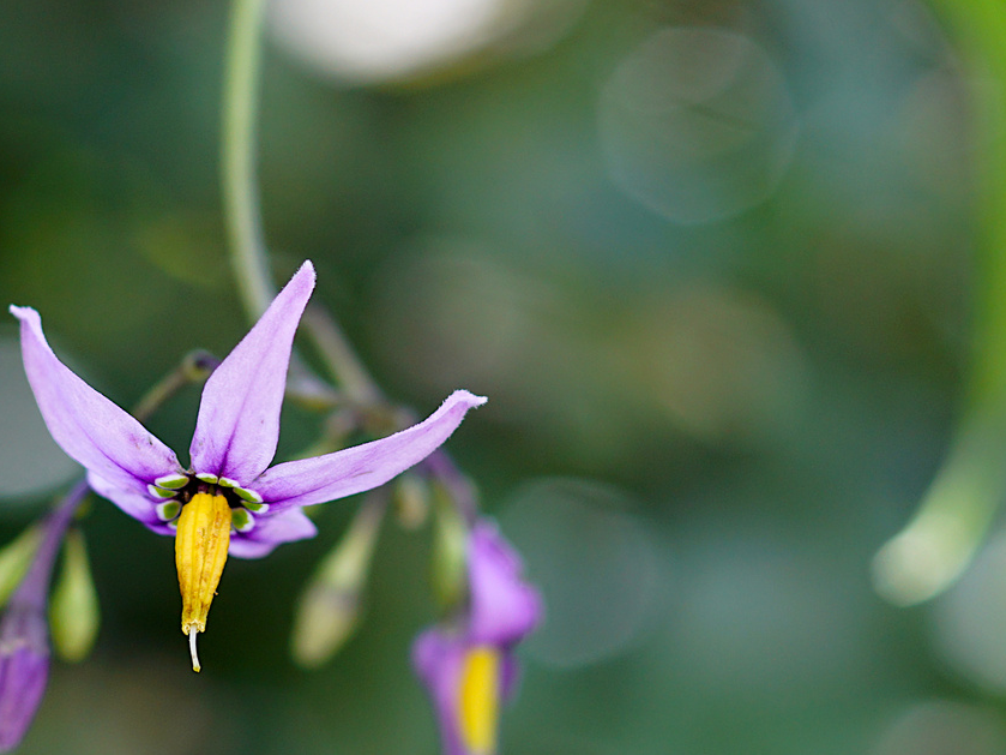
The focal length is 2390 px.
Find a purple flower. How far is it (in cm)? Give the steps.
Pixel: (221, 454)
Endpoints: (54, 438), (422, 457)
Span in pixels = √((422 − 54)² + (457 − 438)²) = 368 px
Physical span ≈ 1.4 cm
Distance from the camera = focal length × physical span / span in pixels = 2390 × 1.4 / 368 = 9.1 cm
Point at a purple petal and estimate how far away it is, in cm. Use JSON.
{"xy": [362, 461], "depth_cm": 8.5}
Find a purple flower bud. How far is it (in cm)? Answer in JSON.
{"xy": [23, 640], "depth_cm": 10.5}
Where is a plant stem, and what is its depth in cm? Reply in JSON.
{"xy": [250, 31], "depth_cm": 10.8}
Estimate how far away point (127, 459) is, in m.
0.09
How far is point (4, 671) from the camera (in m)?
0.10
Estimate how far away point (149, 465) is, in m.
0.09
